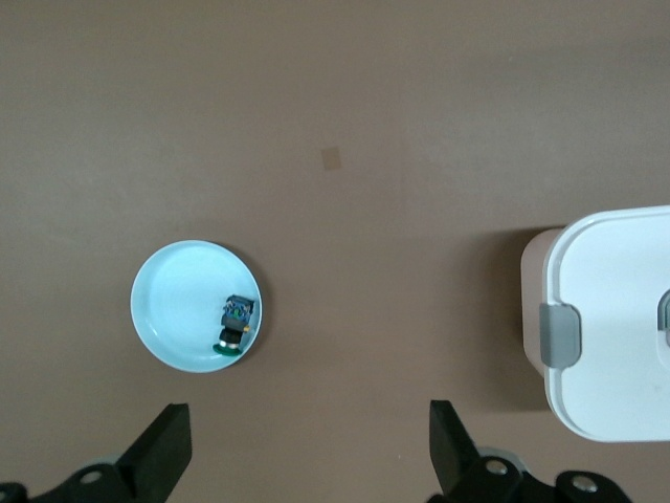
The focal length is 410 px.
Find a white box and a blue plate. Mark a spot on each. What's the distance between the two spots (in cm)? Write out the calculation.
White box: at (612, 325), depth ≈ 39.6 cm
Blue plate: at (173, 309), depth ≈ 57.8 cm
Offset in the image plane ≈ 50.7 cm
Depth offset = 57.8 - 39.6 = 18.2 cm
Straight-line distance = √(offset in the image plane² + depth offset²) = √(50.7² + 18.2²) = 53.9 cm
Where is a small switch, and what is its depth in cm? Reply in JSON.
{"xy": [238, 320], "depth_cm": 54.7}
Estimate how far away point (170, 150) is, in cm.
55.8
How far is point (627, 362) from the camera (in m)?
0.399
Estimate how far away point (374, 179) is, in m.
0.548
